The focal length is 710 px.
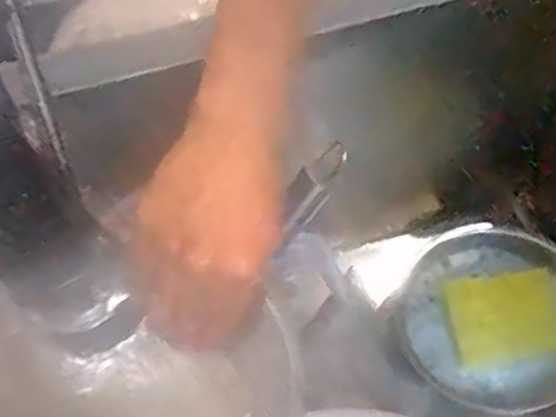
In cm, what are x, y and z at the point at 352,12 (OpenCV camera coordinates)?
(5.1, -13.2, 48.2)

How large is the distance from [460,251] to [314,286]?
143 mm

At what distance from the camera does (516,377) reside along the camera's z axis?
594 mm

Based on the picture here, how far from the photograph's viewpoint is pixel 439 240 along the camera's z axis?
2.205ft

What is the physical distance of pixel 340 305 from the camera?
66.8 cm

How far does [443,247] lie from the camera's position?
2.183 feet

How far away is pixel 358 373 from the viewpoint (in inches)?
24.72

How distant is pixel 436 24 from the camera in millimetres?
496

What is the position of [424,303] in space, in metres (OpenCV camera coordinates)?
(0.136, 0.088, 0.641)

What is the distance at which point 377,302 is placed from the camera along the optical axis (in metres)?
0.658

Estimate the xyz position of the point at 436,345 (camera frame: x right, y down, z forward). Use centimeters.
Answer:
(14.4, 12.4, 62.3)

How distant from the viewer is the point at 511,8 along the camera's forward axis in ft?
1.639

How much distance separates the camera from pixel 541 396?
58.1cm
